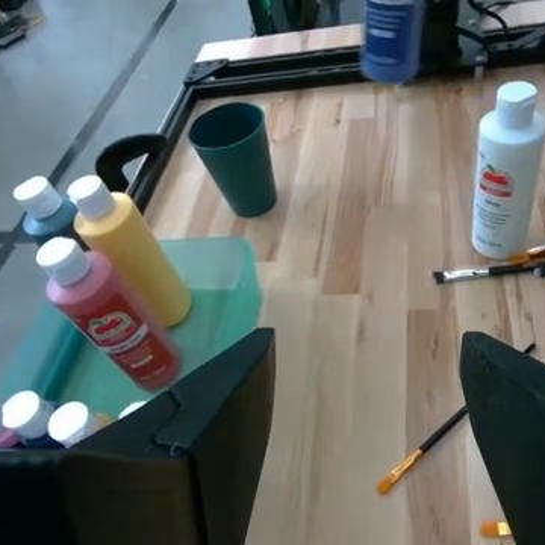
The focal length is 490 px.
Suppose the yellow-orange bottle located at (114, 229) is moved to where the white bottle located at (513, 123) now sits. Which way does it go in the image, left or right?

Right.

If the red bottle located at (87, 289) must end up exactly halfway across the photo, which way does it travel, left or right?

Right.

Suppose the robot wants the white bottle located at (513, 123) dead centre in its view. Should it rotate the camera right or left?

Right.

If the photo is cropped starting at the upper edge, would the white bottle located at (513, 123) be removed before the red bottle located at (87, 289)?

Yes.

